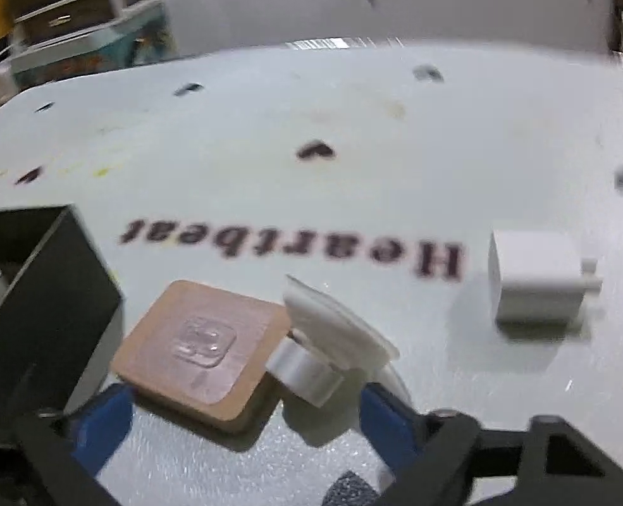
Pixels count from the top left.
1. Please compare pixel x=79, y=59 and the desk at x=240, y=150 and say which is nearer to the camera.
the desk at x=240, y=150
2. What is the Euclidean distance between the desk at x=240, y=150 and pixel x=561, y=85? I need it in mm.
~299 mm
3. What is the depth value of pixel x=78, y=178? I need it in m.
~0.367 m
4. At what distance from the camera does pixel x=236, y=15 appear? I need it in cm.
~105.3 cm
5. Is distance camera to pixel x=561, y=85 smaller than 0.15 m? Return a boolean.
false
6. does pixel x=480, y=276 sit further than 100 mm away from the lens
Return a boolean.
true
